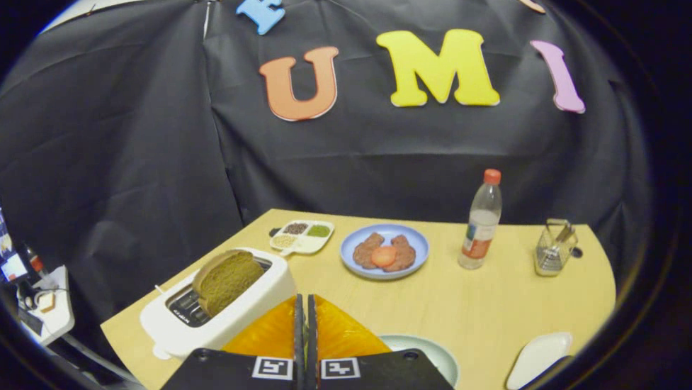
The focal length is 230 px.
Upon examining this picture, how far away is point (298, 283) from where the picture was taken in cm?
45.7

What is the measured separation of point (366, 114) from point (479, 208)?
499 mm

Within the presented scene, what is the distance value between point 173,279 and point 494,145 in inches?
40.56

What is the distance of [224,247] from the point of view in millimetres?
597

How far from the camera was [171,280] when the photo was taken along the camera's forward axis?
1.386 ft

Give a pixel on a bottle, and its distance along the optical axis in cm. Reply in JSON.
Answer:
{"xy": [480, 222], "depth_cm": 38.7}

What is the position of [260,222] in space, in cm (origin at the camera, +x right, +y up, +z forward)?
(-30.0, -11.1, 76.0)

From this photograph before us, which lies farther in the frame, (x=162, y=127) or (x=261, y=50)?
(x=261, y=50)

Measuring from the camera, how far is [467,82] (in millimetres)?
552

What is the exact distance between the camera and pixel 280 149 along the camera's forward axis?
836 mm

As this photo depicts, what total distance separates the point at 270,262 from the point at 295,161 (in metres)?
0.625

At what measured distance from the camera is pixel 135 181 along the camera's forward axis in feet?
1.870

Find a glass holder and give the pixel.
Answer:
[554, 248]

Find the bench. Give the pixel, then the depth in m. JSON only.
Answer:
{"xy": [474, 306], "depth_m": 0.325}

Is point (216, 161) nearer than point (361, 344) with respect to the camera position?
No

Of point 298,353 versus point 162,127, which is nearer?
point 298,353

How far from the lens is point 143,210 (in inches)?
23.73

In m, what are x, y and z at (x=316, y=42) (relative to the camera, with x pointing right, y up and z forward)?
(-0.080, 0.643, 0.653)

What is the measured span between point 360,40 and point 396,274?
2.661 ft

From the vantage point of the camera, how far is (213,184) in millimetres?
870
